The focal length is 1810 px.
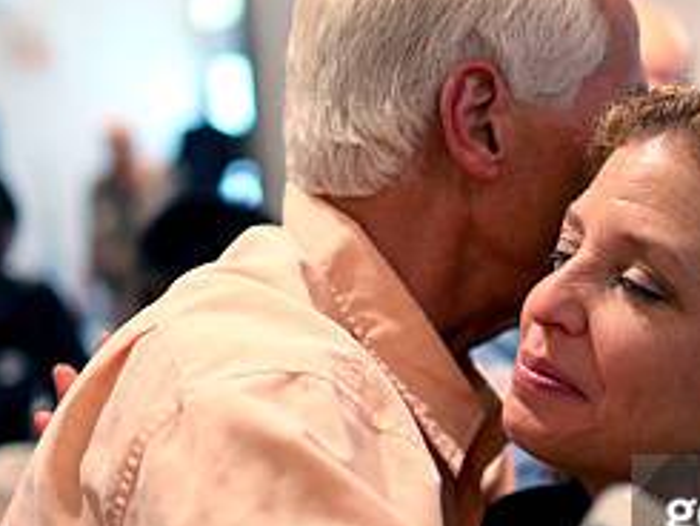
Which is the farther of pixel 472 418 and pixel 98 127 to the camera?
pixel 98 127

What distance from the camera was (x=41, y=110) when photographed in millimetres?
7714

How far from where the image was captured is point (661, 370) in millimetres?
1409

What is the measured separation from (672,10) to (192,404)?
394 cm

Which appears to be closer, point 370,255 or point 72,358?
point 370,255

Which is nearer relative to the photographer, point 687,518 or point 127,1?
point 687,518

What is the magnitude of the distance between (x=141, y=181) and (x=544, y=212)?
5.48 m

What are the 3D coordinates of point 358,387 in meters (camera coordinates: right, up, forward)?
(0.01, -0.09, 1.36)

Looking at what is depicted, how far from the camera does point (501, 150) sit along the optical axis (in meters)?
1.63

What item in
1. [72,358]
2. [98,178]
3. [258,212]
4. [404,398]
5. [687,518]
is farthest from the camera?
[98,178]

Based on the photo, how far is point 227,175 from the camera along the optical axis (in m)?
4.27

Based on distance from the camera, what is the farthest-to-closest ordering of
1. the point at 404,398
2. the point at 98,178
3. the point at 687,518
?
the point at 98,178 → the point at 404,398 → the point at 687,518

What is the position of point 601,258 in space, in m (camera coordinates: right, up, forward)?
(0.20, 0.00, 1.45)

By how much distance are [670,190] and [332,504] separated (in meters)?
0.41

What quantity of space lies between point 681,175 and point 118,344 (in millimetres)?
465

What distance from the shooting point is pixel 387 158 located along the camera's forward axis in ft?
5.29

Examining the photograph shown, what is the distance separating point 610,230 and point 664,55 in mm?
2167

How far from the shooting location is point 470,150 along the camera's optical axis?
5.32 ft

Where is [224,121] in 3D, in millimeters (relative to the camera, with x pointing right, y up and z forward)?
(-419, 472, 6134)

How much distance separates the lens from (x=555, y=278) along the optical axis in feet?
4.81

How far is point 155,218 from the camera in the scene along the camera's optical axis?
309cm

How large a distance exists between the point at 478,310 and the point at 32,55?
6.32 meters

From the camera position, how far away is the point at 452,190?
164 centimetres
